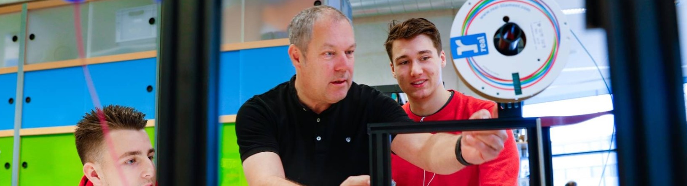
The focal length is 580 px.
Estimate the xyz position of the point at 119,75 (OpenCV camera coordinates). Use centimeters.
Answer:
(-86, -7, 221)

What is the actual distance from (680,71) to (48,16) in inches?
99.9

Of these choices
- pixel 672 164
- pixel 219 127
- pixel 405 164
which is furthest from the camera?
pixel 405 164

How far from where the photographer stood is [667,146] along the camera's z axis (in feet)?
1.65

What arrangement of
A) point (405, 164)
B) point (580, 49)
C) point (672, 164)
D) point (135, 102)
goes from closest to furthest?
point (672, 164)
point (580, 49)
point (405, 164)
point (135, 102)

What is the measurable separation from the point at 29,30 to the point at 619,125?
8.43ft

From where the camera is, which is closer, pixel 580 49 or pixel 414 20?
pixel 580 49

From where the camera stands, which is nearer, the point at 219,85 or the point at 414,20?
the point at 219,85

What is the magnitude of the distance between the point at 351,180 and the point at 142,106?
1.69 m

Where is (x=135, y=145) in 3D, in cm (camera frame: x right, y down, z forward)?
(-41, 10, 112)

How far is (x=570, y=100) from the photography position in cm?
439

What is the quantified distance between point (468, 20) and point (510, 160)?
56 cm

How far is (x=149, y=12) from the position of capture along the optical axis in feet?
6.85

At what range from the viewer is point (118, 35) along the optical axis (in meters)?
2.24

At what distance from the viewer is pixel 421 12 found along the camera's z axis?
2884 mm

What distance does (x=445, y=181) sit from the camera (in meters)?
1.09

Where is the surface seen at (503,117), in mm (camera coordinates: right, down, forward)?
(172, 26, 628)

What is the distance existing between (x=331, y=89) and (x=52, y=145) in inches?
72.7

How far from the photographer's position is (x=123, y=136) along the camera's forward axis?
1.15 metres

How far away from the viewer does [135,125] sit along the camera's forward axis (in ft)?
3.78

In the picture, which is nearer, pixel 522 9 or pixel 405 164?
pixel 522 9

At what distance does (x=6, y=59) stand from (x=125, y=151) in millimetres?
1775

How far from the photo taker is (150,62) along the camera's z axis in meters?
2.16
